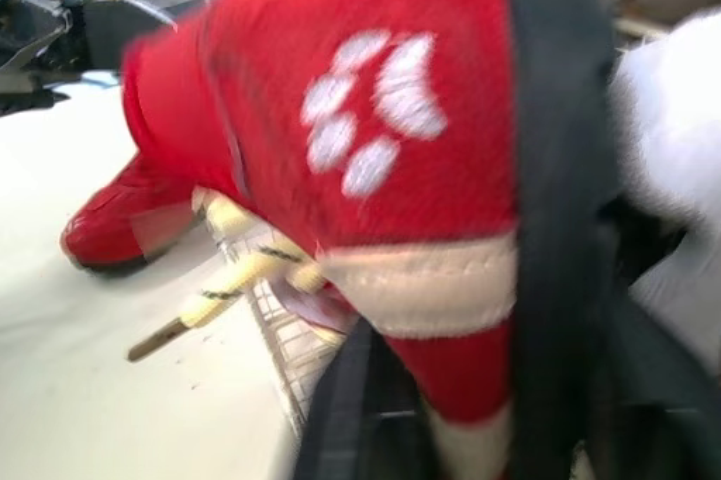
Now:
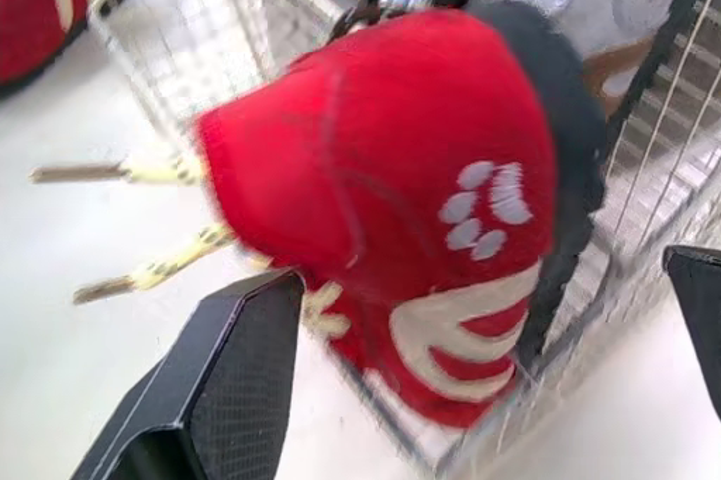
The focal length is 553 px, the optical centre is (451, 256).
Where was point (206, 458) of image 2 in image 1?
on the gripper
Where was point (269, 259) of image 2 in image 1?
moved
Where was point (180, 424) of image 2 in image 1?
on the gripper
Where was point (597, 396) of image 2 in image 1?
out of view
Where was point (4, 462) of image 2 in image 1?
out of view
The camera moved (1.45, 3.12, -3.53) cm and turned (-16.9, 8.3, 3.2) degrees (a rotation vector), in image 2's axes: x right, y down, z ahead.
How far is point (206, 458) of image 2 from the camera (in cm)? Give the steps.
Same point in image 1: it moves with the camera, so can't triangulate
Depth ≈ 6.3 cm
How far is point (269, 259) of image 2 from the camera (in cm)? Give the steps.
Same point in image 1: it moved, so can't triangulate
Depth ≈ 9.5 cm
